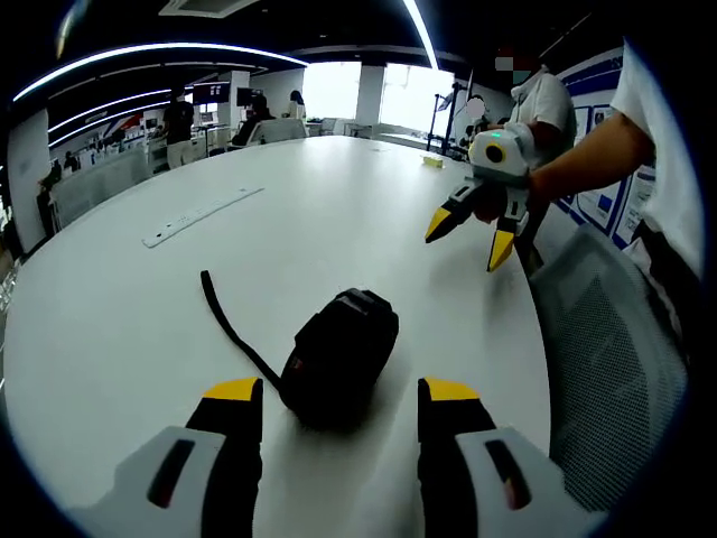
Prompt: How far do you reckon the tape measure near (x=342, y=352) is from pixel (x=525, y=400), in centimetres? No need to be exact.
Response: ~20 centimetres.

Prompt: Depth reading at the tape measure near (x=342, y=352), in centimetres? No need to be exact.
Response: ~11 centimetres.

Prompt: Give me the depth of pixel (x=328, y=225). Report lengths in centimetres. No need to be exact.
Response: ~38 centimetres.

Prompt: I need to know which of pixel (x=331, y=258) and pixel (x=525, y=400) is farther from the camera.
Response: Pixel (x=331, y=258).

Prompt: Pixel (x=388, y=228) vs pixel (x=492, y=161): how much deeper into the scene is the first, in centimetres? No need to be exact.
Response: ~16 centimetres.

Prompt: Along the viewing direction, how far away is pixel (x=280, y=276), in centimetres? No need to be exact.
Response: ~27 centimetres.

